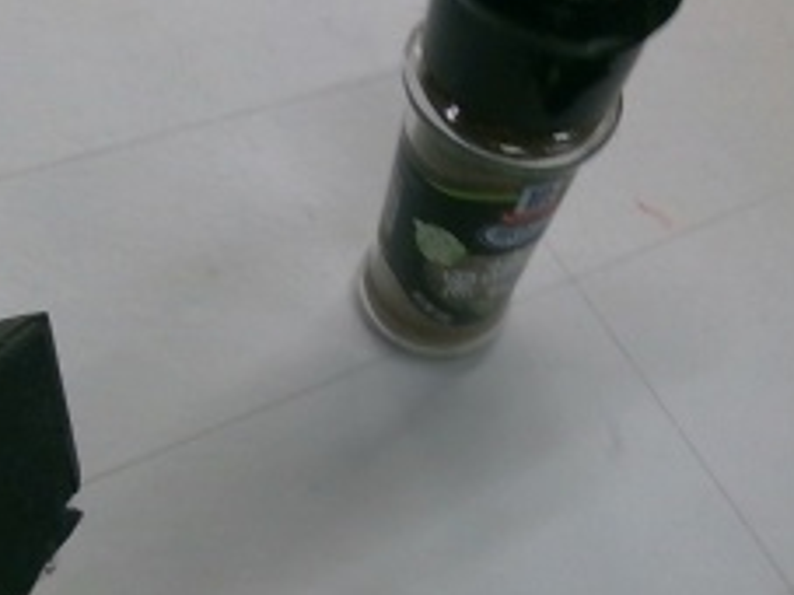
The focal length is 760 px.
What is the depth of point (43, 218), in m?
0.198
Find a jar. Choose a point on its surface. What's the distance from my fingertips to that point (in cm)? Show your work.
Where the fingertips would meet: pixel (439, 380), depth ≈ 10.8 cm
Jar: pixel (487, 187), depth ≈ 14.5 cm
Ahead = object depth − fingertip depth = 14.5 − 10.8 = 3.7 cm
Right of the fingertips ≈ 1.1 cm
Down from the fingertips ≈ -3.9 cm
Total distance = √(ahead² + right² + down²) = √(3.7² + 1.1² + (-3.9)²) = 5.5 cm
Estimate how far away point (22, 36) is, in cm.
22.3
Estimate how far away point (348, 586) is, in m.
0.172
